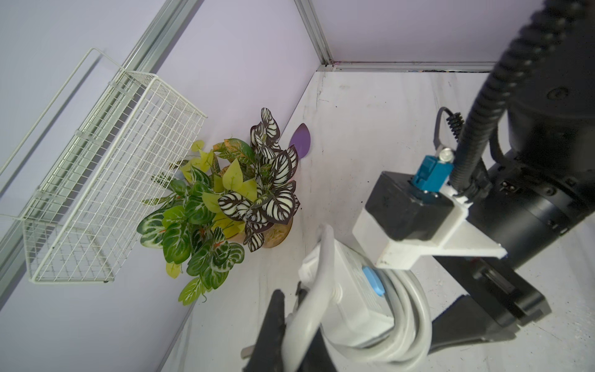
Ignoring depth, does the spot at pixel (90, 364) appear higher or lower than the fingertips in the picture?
lower
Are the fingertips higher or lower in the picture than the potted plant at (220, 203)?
lower
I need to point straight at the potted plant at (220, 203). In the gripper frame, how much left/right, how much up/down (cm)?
left: 10.7 centimeters, then down: 7.7 centimeters
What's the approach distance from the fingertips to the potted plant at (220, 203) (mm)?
202 millimeters
